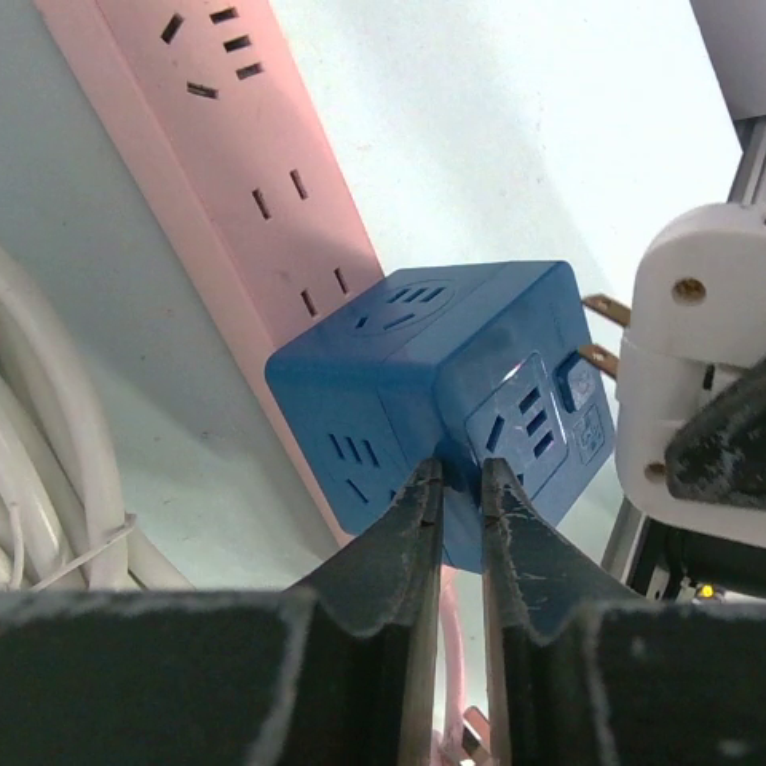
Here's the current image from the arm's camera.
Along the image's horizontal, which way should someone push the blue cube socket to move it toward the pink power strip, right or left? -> left
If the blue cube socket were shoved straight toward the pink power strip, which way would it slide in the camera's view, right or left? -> left
